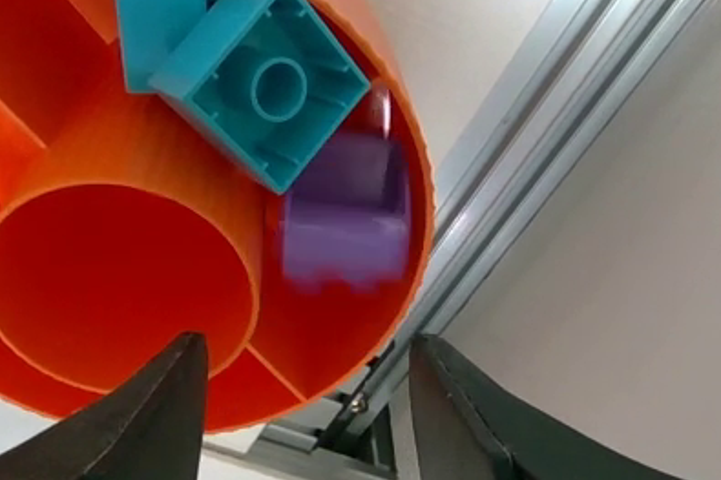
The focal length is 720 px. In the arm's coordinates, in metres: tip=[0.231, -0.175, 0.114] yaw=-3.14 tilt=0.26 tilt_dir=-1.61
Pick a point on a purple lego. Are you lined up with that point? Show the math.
Purple lego: at (345, 212)
Going straight down, the gripper lands at: (305, 239)
Offset right in the image ≈ 0.010 m
Offset up in the image ≈ 0.006 m
Image right, in the arm's axes = (cos(yaw), sin(yaw)) = (cos(-3.14), sin(-3.14)) = (-1.000, -0.002)
Image up, in the arm's axes = (-sin(yaw), cos(yaw)) = (0.002, -1.000)
Move = offset right * image right + offset up * image up = 0.010 * (-1.000, -0.002) + 0.006 * (0.002, -1.000) = (-0.010, -0.006) m
Goal = tip + move = (0.231, -0.175) + (-0.010, -0.006) = (0.221, -0.181) m
Distance to move = sqrt((-0.010)^2 + (-0.006)^2) = 0.012 m
Lined up (within 0.02 m)? 0.012 < 0.02, so yes
